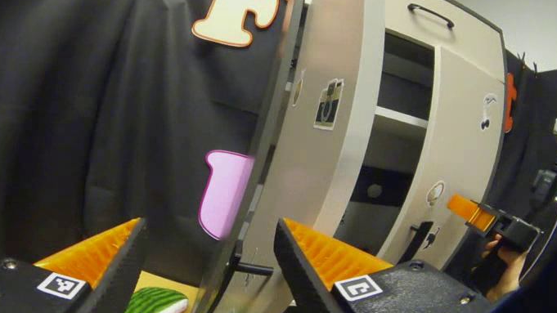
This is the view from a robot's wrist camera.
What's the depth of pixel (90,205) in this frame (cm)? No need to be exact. 54cm or so.
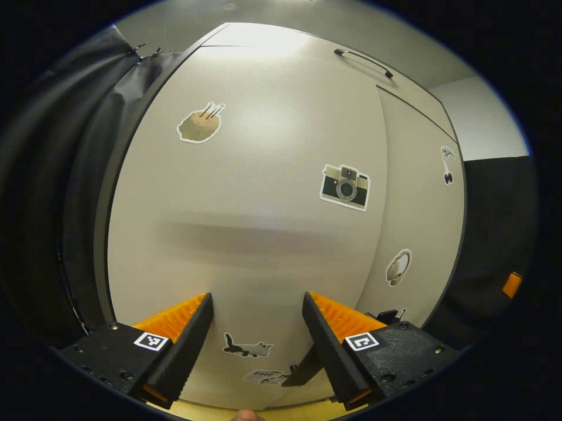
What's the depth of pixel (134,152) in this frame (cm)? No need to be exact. 13cm or so.
